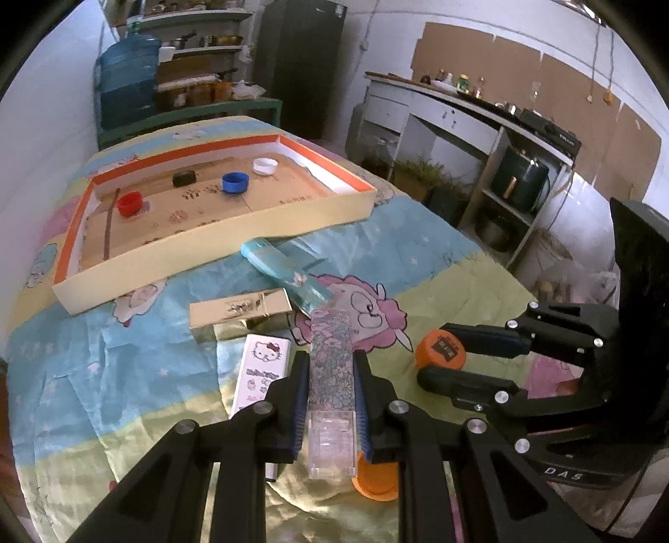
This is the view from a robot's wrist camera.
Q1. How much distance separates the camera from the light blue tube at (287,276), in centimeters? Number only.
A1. 16.9

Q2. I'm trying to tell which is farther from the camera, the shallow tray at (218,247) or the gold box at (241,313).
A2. shallow tray

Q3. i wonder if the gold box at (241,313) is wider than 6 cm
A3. no

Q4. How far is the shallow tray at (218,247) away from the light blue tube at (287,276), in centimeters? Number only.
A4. 5.9

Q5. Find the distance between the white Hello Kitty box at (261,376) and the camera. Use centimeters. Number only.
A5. 12.0

